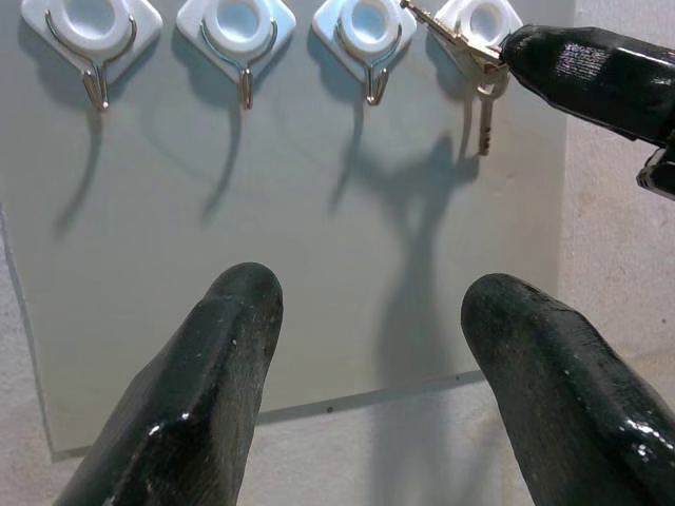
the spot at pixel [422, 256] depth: 25 centimetres
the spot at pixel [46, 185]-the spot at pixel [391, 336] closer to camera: the spot at pixel [46, 185]
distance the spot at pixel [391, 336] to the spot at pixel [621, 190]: 18 centimetres
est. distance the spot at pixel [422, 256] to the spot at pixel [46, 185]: 20 centimetres
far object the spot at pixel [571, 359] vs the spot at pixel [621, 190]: the spot at pixel [621, 190]
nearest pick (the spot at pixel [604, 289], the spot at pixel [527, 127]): the spot at pixel [527, 127]
